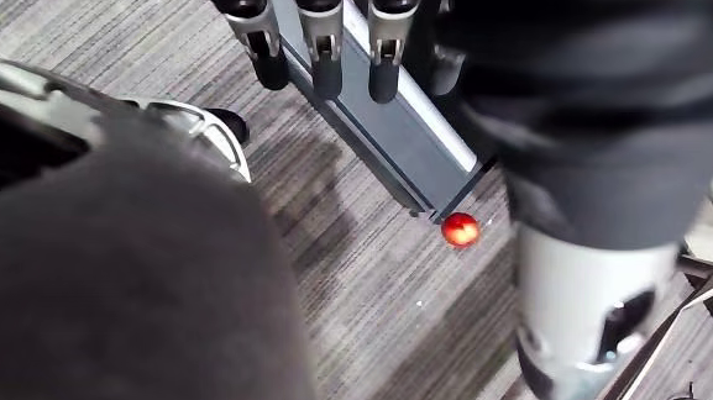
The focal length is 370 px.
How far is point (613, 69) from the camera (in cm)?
5.4
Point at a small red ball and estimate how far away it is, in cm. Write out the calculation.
Pixel: (459, 231)
Edges: (447, 243), (473, 217)
Span in pixels = sqrt((473 - 447)^2 + (243 - 217)^2) = 37 px
True span: about 6.2 cm
Depth = focal length * true span / span in pixels = 370 * 6.2 / 37 = 62.0 cm
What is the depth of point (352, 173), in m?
0.626
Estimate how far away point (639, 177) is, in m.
0.062
